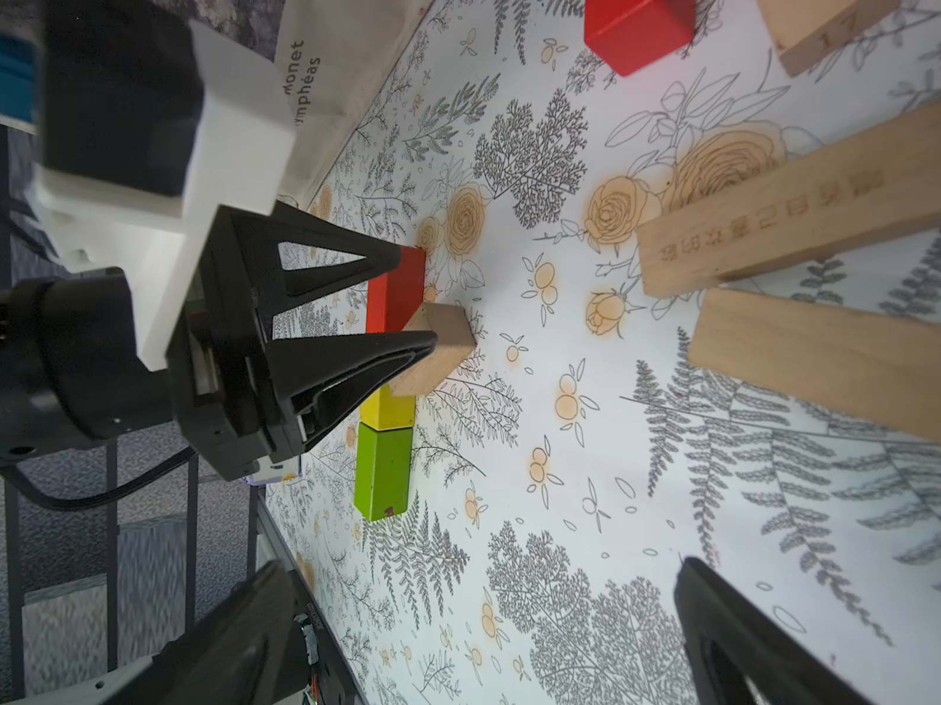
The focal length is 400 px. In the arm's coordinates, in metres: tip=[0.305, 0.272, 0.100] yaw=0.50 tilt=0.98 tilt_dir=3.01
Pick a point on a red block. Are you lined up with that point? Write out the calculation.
Red block: pixel (634, 30)
Where the gripper would land, going straight down: (660, 505)
Gap right in the picture ≈ 0.006 m (measured in the arm's xy plane; from this camera angle, the point appears left of the landing spot)
Gap up in the picture ≈ 0.161 m
Picture right, in the arm's axes = (cos(yaw), sin(yaw)) = (cos(0.50), sin(0.50)) = (0.878, 0.479)
Picture up, in the arm's axes = (-sin(yaw), cos(yaw)) = (-0.479, 0.878)
Move = gap right * picture right + gap up * picture up = 0.006 * (0.878, 0.479) + 0.161 * (-0.479, 0.878) = (-0.072, 0.144) m
New position = tip + move = (0.305, 0.272) + (-0.072, 0.144) = (0.233, 0.416) m
Length of the move = sqrt((-0.072)^2 + 0.144^2) = 0.161 m
Lined up (within 0.02 m)? 0.161 >= 0.02, so no
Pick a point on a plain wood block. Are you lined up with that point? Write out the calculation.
Plain wood block: pixel (443, 319)
Where the gripper would land, going straight down: (660, 505)
Gap right in the picture ≈ -0.116 m
Gap up in the picture ≈ 0.077 m
Picture right, in the arm's axes = (cos(yaw), sin(yaw)) = (cos(0.50), sin(0.50)) = (0.878, 0.479)
Picture up, in the arm's axes = (-sin(yaw), cos(yaw)) = (-0.479, 0.878)
Move = gap right * picture right + gap up * picture up = -0.116 * (0.878, 0.479) + 0.077 * (-0.479, 0.878) = (-0.139, 0.012) m
New position = tip + move = (0.305, 0.272) + (-0.139, 0.012) = (0.166, 0.284) m
Length of the move = sqrt((-0.139)^2 + 0.012^2) = 0.140 m
Lined up (within 0.02 m)? 0.140 >= 0.02, so no
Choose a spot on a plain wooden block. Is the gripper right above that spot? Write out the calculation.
Plain wooden block: pixel (878, 187)
Where the gripper would land, going straight down: (660, 505)
Gap right in the picture ≈ 0.064 m
Gap up in the picture ≈ 0.090 m
Picture right, in the arm's axes = (cos(yaw), sin(yaw)) = (cos(0.50), sin(0.50)) = (0.878, 0.479)
Picture up, in the arm's axes = (-sin(yaw), cos(yaw)) = (-0.479, 0.878)
Move = gap right * picture right + gap up * picture up = 0.064 * (0.878, 0.479) + 0.090 * (-0.479, 0.878) = (0.013, 0.110) m
New position = tip + move = (0.305, 0.272) + (0.013, 0.110) = (0.318, 0.382) m
Length of the move = sqrt(0.013^2 + 0.110^2) = 0.111 m
Lined up (within 0.02 m)? 0.111 >= 0.02, so no
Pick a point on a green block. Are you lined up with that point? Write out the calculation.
Green block: pixel (384, 446)
Where the gripper would land, going straight down: (660, 505)
Gap right in the picture ≈ -0.184 m
Gap up in the picture ≈ -0.002 m
Picture right, in the arm's axes = (cos(yaw), sin(yaw)) = (cos(0.50), sin(0.50)) = (0.878, 0.479)
Picture up, in the arm's axes = (-sin(yaw), cos(yaw)) = (-0.479, 0.878)
Move = gap right * picture right + gap up * picture up = -0.184 * (0.878, 0.479) + (-0.002) * (-0.479, 0.878) = (-0.161, -0.090) m
New position = tip + move = (0.305, 0.272) + (-0.161, -0.090) = (0.144, 0.182) m
Length of the move = sqrt((-0.161)^2 + (-0.090)^2) = 0.184 m
Lined up (within 0.02 m)? 0.184 >= 0.02, so no
